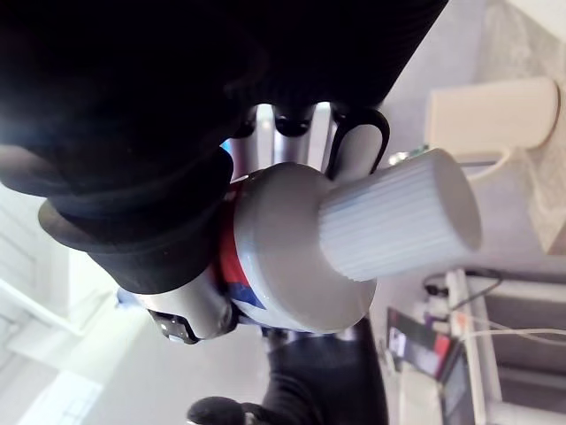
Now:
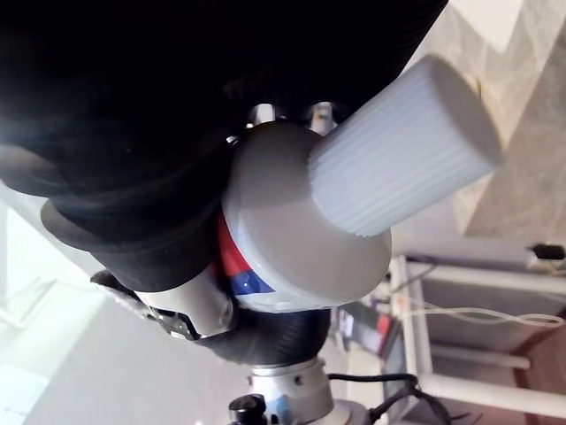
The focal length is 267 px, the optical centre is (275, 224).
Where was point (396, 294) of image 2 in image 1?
[456, 312]
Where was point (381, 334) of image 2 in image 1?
[439, 355]
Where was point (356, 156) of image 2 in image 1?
moved
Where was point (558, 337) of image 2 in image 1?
out of view
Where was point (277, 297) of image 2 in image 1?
moved
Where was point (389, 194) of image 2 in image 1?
moved
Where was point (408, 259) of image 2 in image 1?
[467, 273]
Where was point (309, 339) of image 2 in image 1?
moved
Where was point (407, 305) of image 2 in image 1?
[469, 324]
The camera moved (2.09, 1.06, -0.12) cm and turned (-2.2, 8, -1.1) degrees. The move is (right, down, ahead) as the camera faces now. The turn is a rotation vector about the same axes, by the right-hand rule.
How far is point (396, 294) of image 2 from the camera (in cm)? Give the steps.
Match in image 1: (456, 312)
Lens distortion: small
Without the rotation = (456, 312) rotated by (2.2, -8, 1.1) degrees = (403, 297)
Disparity in x = 403 − 396 = 7 px, too small to triangulate
Depth by eye ≈ 91.0 cm
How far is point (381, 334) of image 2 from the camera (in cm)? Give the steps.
Match in image 1: (439, 355)
Lens distortion: small
Without the rotation = (439, 355) rotated by (2.2, -8, 1.1) degrees = (387, 337)
Disparity in x = 387 − 381 = 6 px, too small to triangulate
Depth by eye ≈ 95.4 cm
